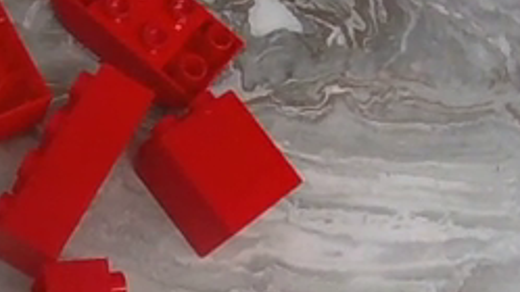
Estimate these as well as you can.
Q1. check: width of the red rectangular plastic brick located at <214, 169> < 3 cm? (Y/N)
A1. N.

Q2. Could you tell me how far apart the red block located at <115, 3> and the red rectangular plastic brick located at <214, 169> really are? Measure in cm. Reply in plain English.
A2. The vector from the red block located at <115, 3> to the red rectangular plastic brick located at <214, 169> has a length of 6.9 cm.

